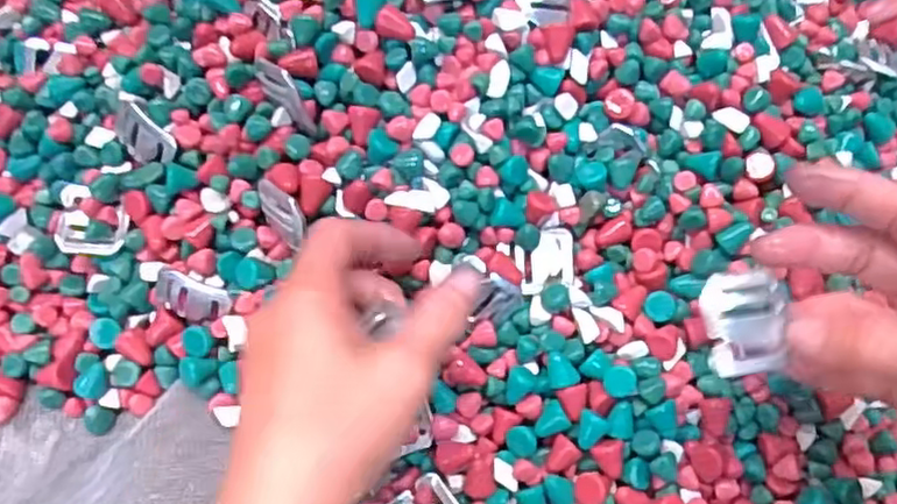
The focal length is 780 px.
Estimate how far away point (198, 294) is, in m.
0.342
